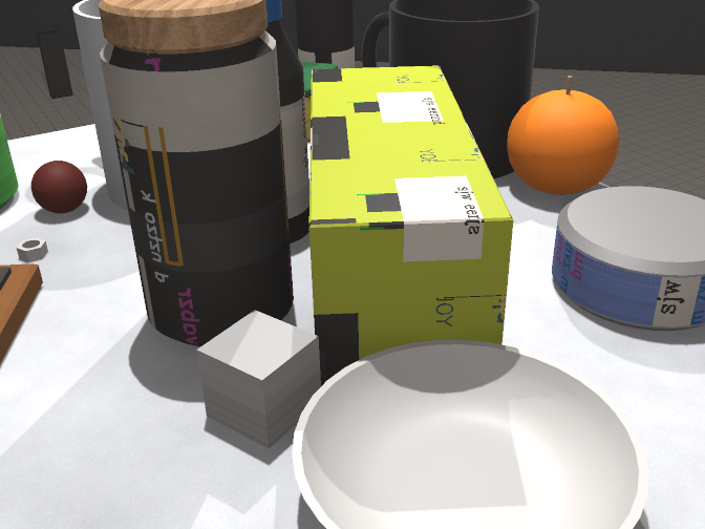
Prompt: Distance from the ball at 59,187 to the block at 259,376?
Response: 22.9 cm

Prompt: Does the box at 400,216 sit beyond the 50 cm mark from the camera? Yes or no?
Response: No

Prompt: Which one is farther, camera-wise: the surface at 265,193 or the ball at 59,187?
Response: The ball at 59,187

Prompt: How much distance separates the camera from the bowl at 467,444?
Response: 28.2 cm

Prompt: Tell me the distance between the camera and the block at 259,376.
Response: 27.4 cm

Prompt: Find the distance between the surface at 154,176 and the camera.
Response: 30.0 cm

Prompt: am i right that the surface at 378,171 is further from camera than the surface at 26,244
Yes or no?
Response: No

